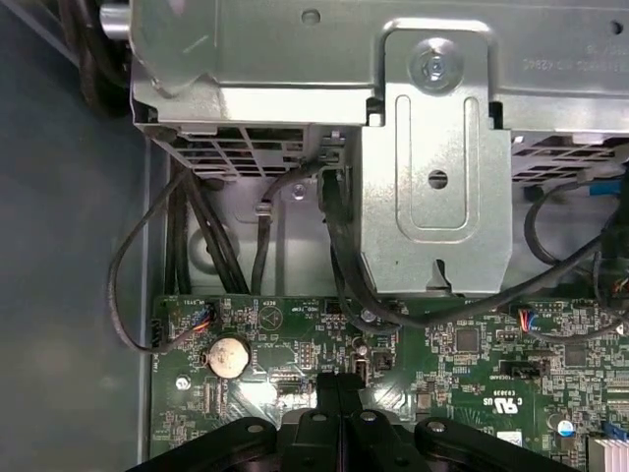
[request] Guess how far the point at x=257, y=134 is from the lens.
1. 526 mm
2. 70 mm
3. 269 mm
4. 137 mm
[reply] 4. 137 mm
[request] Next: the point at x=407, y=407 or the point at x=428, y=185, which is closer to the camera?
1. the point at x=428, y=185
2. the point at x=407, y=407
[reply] 1. the point at x=428, y=185
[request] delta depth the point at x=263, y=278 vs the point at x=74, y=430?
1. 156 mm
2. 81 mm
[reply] 2. 81 mm
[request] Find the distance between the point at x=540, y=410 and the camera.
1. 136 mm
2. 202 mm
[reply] 2. 202 mm
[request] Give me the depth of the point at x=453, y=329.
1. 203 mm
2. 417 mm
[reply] 1. 203 mm
